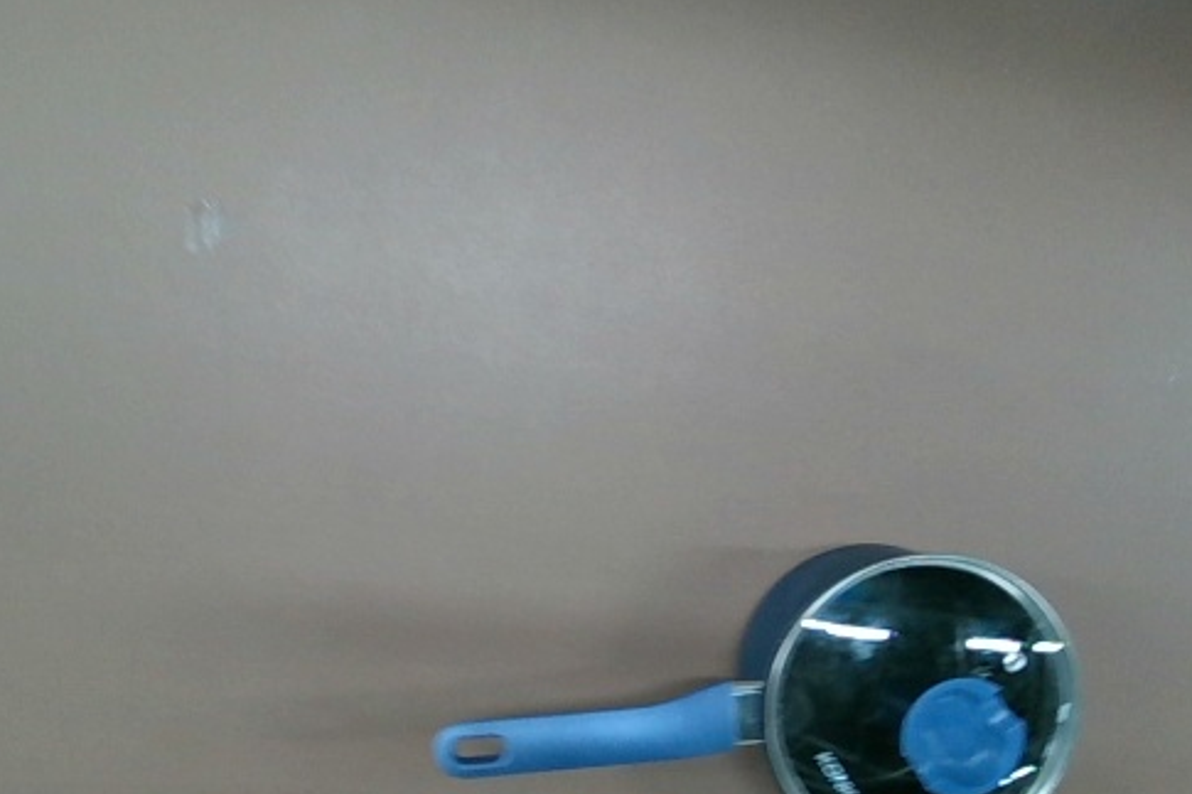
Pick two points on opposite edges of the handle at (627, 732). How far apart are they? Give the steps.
True span ≈ 17.6 cm
Edges: (437, 762), (757, 713)
Apparent span = √((757 − 437)² + (762 − 713)²) = 324 px
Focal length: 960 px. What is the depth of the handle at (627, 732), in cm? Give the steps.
Distance from the camera = focal length × true span ÷ apparent span = 960 × 17.6 ÷ 324 = 52.1 cm
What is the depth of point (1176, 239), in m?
0.580
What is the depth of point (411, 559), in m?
0.579
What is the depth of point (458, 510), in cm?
57.8
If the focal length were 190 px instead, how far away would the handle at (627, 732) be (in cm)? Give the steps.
Distance from the camera = focal length × true span ÷ apparent span = 190 × 17.6 ÷ 324 = 10.3 cm
